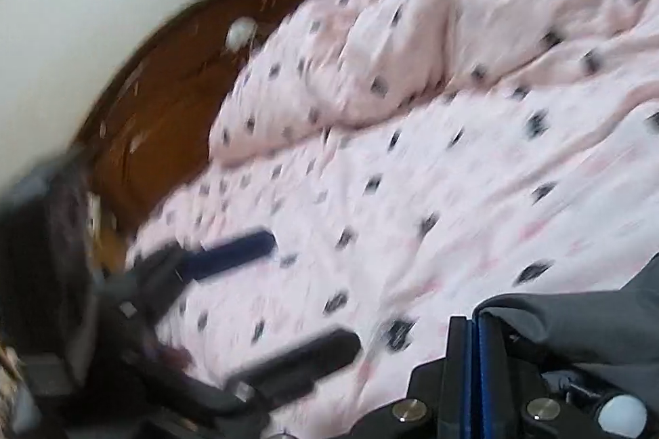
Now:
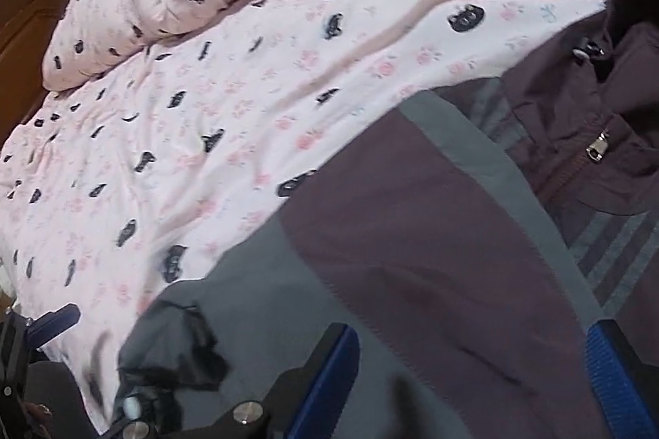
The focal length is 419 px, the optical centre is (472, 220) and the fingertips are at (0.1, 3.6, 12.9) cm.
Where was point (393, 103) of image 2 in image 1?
[611, 198]
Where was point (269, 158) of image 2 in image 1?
[496, 245]
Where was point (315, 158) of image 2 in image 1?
[547, 247]
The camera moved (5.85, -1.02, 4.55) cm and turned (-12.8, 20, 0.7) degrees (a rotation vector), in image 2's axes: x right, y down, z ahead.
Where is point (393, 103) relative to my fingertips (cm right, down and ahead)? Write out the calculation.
In image 1: (611, 198)
Lens distortion: too large to triangulate
Depth by eye ≈ 32.0 cm
Right of the camera ≈ -6.3 cm
Down from the camera ≈ -9.3 cm
From the fingertips = (right, down, depth) - fingertips = (-6.3, -9.3, 32.0) - (0.1, 3.6, 12.9) = (-6.4, -12.9, 19.1) cm
Would the fingertips close on that exact spot? no
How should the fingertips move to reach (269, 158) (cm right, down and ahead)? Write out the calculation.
In image 1: (496, 245)
Lens distortion: too large to triangulate
Depth by eye ≈ 31.7 cm
Right of the camera ≈ -16.9 cm
Down from the camera ≈ -5.1 cm
From the fingertips = (right, down, depth) - fingertips = (-16.9, -5.1, 31.7) - (0.1, 3.6, 12.9) = (-17.0, -8.7, 18.8) cm
Would the fingertips close on that exact spot? no
